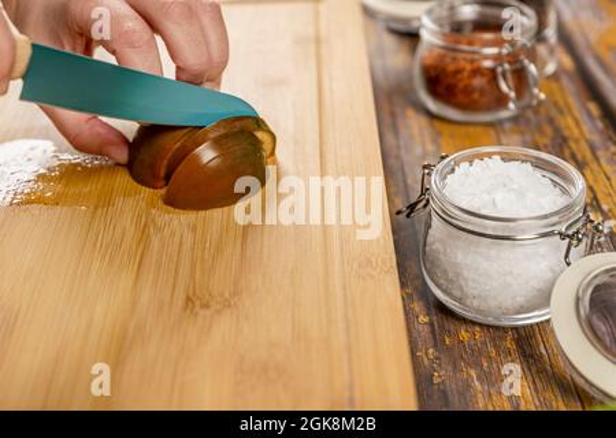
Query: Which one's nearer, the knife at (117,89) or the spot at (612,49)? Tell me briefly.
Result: Looks like the knife at (117,89).
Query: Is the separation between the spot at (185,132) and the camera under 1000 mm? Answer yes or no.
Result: yes
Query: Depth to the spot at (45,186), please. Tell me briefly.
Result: The depth is 698 mm.
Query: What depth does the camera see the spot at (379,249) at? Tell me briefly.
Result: Approximately 639 mm.
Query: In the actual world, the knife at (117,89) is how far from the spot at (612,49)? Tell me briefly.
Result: Just about 391 mm.
